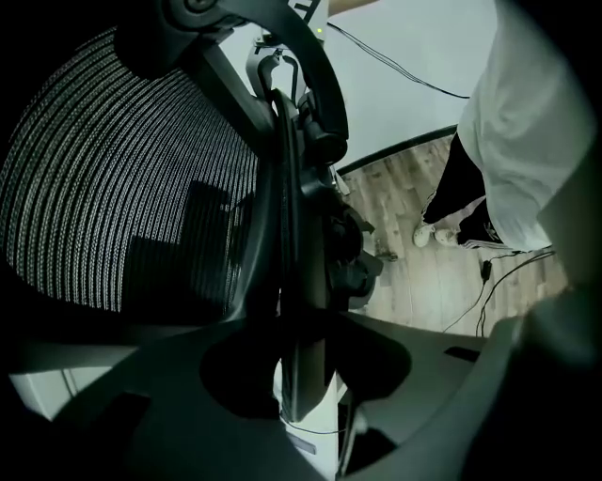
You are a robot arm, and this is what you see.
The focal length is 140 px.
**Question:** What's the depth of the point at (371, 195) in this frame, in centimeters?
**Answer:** 101.5 cm.

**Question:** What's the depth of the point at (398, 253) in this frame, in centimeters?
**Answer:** 85.3 cm.

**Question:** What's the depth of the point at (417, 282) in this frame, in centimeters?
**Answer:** 73.8 cm.

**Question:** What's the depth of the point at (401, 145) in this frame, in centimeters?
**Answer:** 82.2 cm.

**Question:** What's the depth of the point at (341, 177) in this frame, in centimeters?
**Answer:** 119.9 cm.

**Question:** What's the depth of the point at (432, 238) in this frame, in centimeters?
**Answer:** 72.2 cm.

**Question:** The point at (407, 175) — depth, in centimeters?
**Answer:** 84.0 cm.

